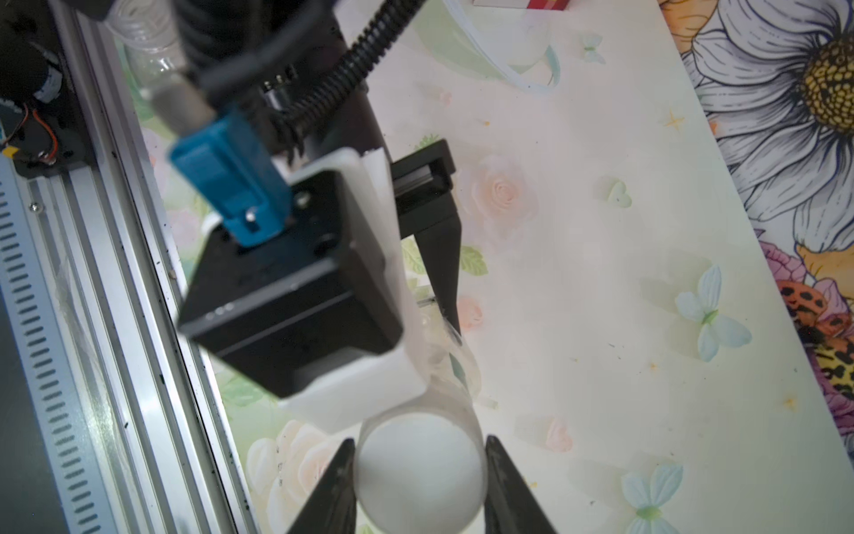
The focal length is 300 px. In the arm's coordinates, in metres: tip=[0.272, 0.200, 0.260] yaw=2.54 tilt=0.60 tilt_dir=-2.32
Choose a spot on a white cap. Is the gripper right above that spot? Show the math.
White cap: at (415, 472)
Where the gripper would land: (421, 449)
Error right in the image ≈ -0.002 m
Error up in the image ≈ 0.000 m
Image right, in the arm's axes = (cos(yaw), sin(yaw)) = (cos(2.54), sin(2.54)) = (-0.824, 0.566)
Image up, in the arm's axes = (-sin(yaw), cos(yaw)) = (-0.566, -0.824)
Move = error right · image right + error up · image up = -0.002 · (-0.824, 0.566) + 0.000 · (-0.566, -0.824) = (0.002, -0.001) m
New position = tip + move = (0.272, 0.200) + (0.002, -0.001) = (0.274, 0.199) m
Distance to move = √(0.002² + (-0.001)²) = 0.002 m
Lined up (within 0.02 m)? 0.002 < 0.02, so yes
